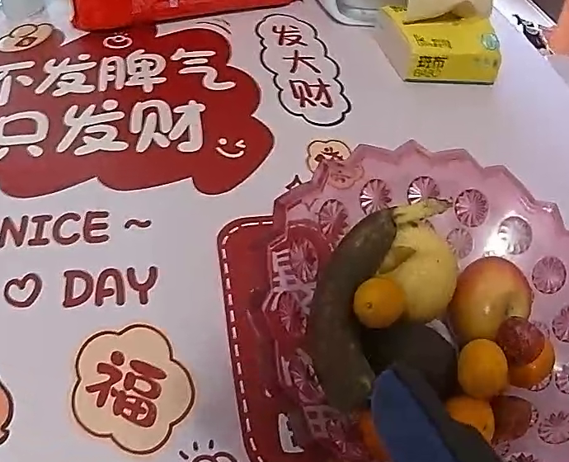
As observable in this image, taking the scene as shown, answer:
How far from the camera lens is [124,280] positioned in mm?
357

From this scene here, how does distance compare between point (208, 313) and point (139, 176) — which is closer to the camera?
point (208, 313)

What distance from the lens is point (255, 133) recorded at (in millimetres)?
473

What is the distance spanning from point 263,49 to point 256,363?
0.378m

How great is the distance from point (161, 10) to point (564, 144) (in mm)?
515

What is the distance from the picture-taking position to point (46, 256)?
358mm

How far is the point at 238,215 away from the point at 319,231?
8.4 centimetres

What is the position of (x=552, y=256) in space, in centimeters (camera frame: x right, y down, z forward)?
(21.8, 2.0, 36.6)

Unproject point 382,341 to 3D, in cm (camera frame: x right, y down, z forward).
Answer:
(6.1, 6.6, 30.2)

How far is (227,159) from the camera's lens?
44.8 cm

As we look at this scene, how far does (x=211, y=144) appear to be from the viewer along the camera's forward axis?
0.457 meters

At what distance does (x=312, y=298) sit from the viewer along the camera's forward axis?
12.72 inches

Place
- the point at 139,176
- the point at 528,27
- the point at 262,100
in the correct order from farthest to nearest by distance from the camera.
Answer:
the point at 528,27 → the point at 262,100 → the point at 139,176

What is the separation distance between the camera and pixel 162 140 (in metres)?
0.451

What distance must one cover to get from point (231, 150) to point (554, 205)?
11.31 inches

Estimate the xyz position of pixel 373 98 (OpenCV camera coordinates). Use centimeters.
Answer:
(10.1, -14.1, 53.4)

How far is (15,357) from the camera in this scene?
0.305m

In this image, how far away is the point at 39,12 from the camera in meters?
0.581

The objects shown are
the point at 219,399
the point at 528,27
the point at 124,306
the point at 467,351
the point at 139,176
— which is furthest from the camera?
the point at 528,27

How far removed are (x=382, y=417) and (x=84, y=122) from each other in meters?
0.432

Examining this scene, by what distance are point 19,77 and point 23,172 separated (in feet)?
0.512

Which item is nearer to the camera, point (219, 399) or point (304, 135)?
point (219, 399)

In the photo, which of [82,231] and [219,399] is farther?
[82,231]
